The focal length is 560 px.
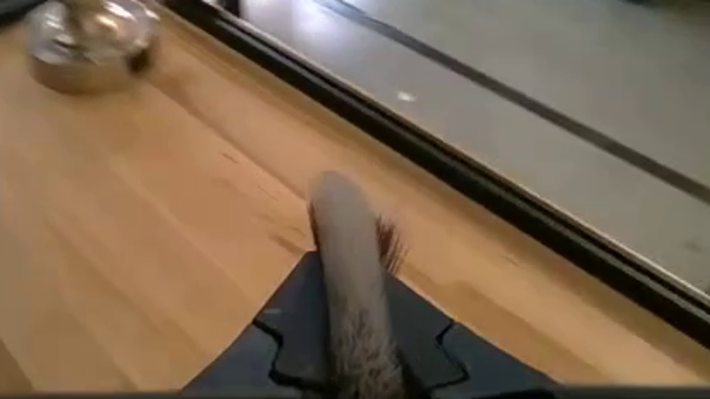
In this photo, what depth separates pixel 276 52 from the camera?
54.9cm

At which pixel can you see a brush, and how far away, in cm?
(351,280), 9.1 cm

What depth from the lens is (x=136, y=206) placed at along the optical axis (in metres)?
0.413

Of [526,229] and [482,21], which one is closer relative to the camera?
[526,229]

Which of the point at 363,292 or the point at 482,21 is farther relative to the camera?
the point at 482,21

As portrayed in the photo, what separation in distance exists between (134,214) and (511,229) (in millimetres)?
287

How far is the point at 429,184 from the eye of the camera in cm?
46.7

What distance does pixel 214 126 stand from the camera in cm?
48.5

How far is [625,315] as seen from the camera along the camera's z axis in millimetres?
403

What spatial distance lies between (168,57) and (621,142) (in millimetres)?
1773

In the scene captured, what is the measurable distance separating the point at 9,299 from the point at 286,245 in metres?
0.191

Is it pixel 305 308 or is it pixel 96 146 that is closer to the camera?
pixel 305 308

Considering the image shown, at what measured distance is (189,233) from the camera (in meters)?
0.403

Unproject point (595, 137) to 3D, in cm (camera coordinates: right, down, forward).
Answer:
(79.7, -20.7, 196.7)

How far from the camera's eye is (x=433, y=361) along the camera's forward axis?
0.067 metres

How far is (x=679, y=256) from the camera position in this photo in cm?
164.5

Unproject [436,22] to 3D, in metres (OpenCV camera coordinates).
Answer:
(0.340, -0.744, 2.383)

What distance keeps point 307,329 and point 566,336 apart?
0.352 meters
